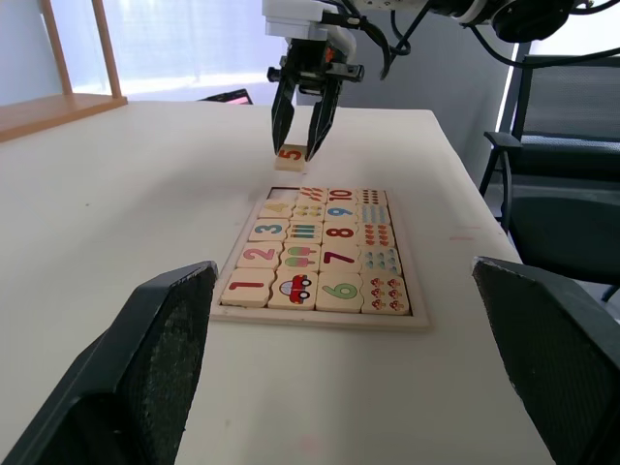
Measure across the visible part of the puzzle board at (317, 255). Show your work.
True span ≈ 12.9 cm
Edge pixels: (233, 251), (413, 261)
Span in the image = √((413 - 233)² + (261 - 251)²) = 180 px
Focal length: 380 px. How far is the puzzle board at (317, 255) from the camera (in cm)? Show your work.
Depth = focal length · true span / span in the image = 380 · 12.9 / 180 = 27.2 cm
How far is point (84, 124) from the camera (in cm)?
62.0
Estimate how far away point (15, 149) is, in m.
0.494
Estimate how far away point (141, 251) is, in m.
0.281
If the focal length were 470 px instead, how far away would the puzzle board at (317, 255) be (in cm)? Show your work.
Depth = focal length · true span / span in the image = 470 · 12.9 / 180 = 33.7 cm
